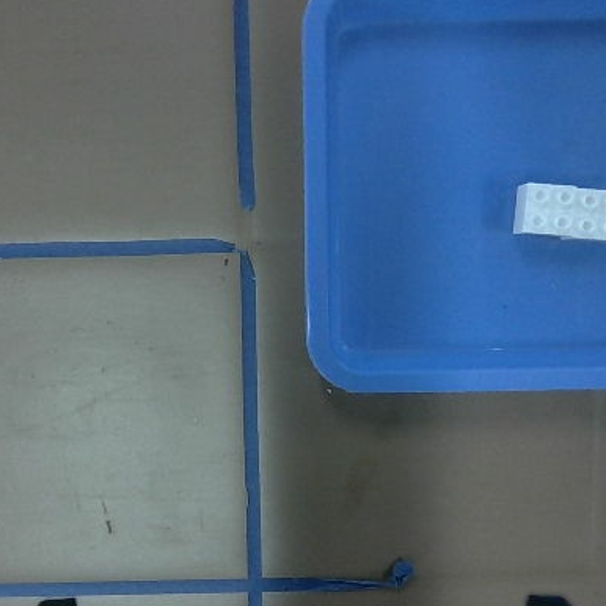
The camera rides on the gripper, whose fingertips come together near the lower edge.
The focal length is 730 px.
- How far off is the blue tray @ x=462, y=82 from the hand's fingertips?
- 41.6 centimeters
